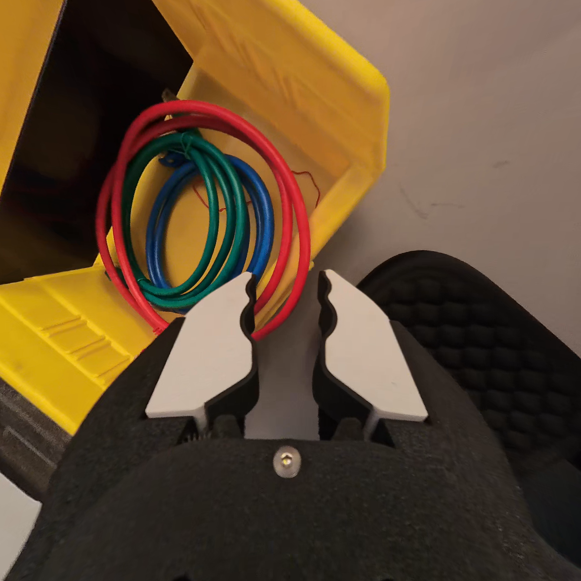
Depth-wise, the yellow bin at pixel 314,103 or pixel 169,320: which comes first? the yellow bin at pixel 314,103
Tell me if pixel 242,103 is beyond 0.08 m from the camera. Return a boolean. true
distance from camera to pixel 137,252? about 0.212 m
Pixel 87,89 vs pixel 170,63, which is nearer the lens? pixel 87,89
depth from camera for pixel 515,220 about 0.157 m
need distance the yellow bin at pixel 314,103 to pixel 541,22 about 0.147 m
